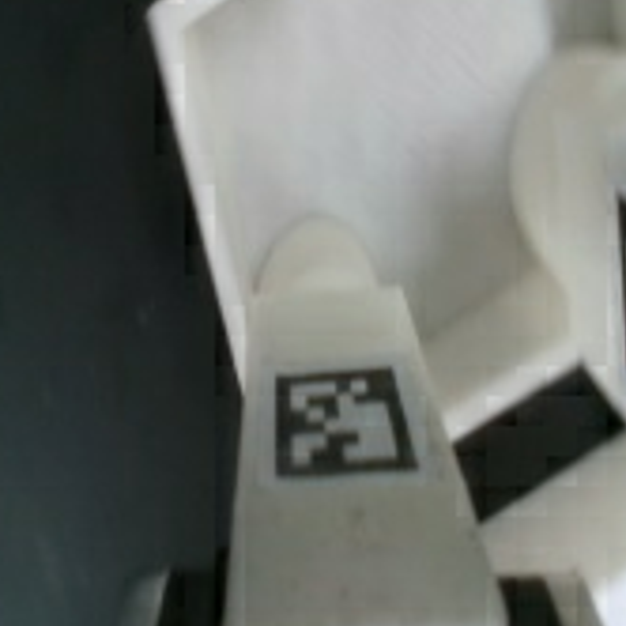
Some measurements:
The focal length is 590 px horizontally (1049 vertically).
The z-distance from the camera to point <363, 81> is 15 centimetres.
The estimated depth of point <510, 341> from the camera is 15 centimetres.
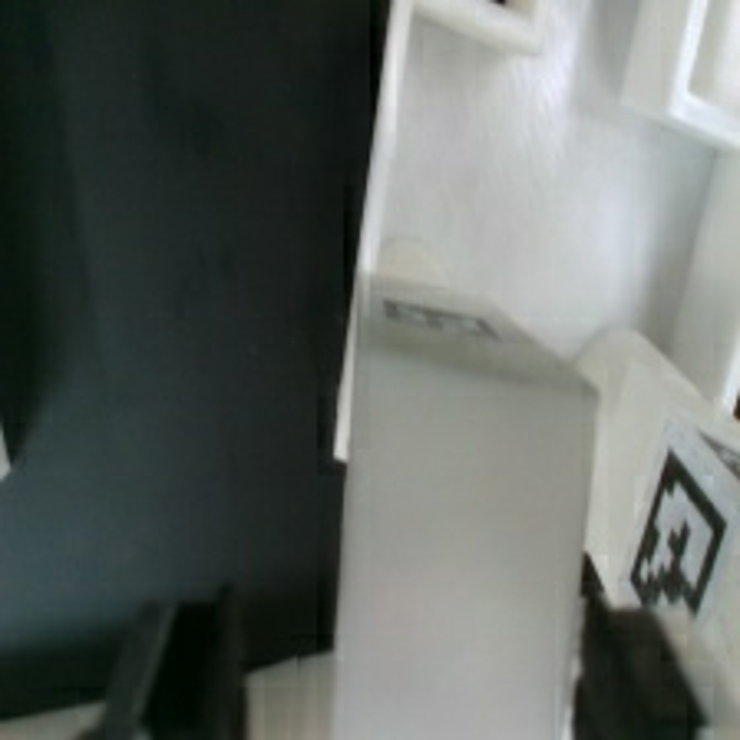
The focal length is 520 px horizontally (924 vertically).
The z-distance from the camera to point <695, 391> is 13 centimetres.
The estimated depth of point <219, 513> from the camera is 17 centimetres.
